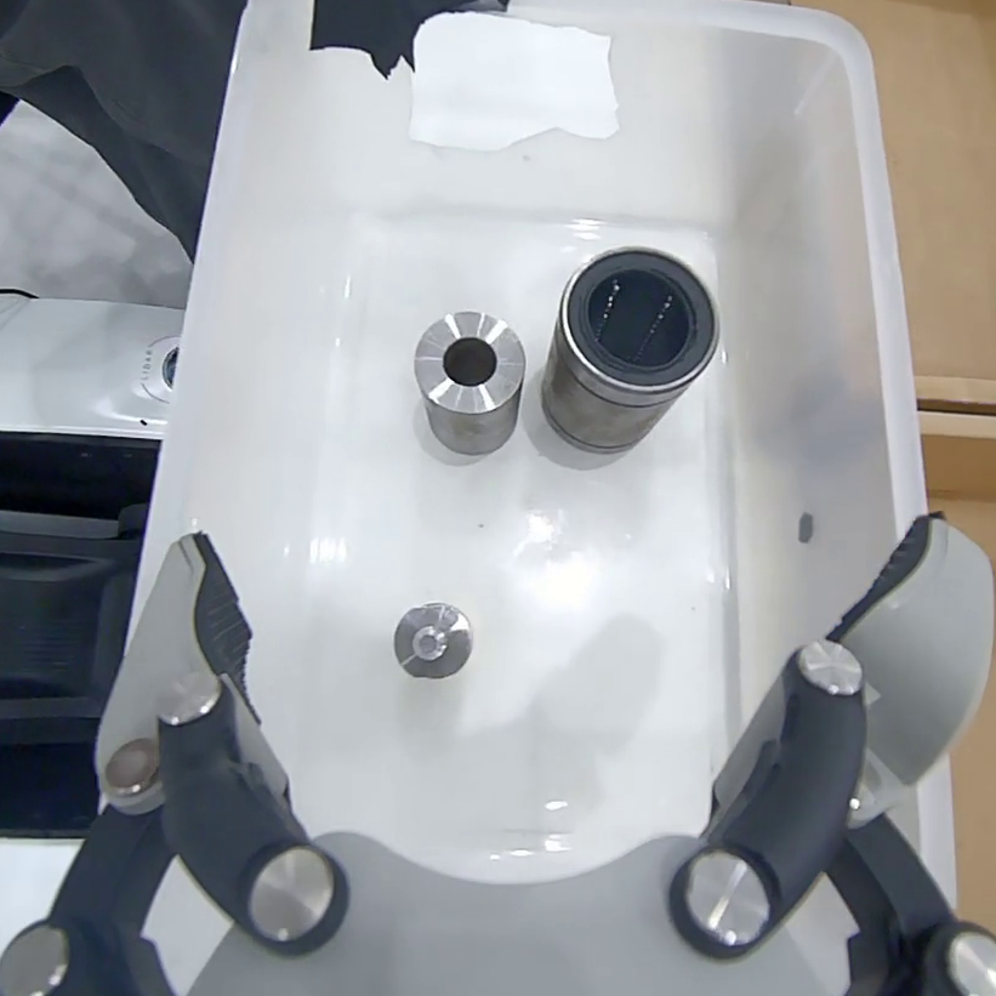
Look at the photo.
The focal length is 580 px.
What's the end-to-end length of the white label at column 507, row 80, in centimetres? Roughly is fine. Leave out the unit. 7
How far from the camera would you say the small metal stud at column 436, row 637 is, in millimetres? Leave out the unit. 205
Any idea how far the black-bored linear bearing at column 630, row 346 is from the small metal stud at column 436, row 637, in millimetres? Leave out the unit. 123
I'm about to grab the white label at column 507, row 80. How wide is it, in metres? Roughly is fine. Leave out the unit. 0.05
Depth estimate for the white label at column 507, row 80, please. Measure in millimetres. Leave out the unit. 201
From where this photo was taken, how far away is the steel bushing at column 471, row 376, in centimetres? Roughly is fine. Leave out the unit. 20
